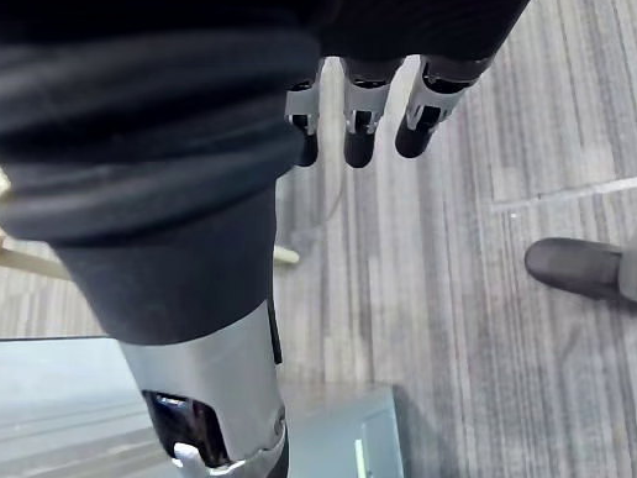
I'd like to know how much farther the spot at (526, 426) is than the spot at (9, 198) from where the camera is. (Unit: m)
It's 0.446 m deeper.

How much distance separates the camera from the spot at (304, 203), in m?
Around 0.765 m.

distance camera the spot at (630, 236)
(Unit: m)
0.471 m or so.

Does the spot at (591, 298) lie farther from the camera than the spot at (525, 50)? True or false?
false

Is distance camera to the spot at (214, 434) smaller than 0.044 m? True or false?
false

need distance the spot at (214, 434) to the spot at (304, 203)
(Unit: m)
My estimate is 0.708 m.

